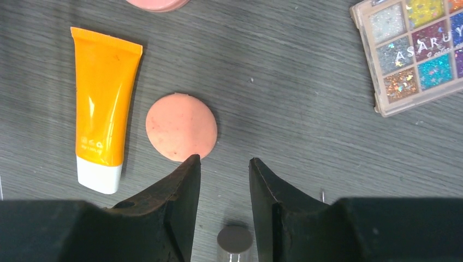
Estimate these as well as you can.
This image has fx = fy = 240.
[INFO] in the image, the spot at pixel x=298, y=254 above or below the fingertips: below
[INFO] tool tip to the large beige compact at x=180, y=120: 45 millimeters
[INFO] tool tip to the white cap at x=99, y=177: 102 millimeters
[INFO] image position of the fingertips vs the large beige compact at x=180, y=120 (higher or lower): lower
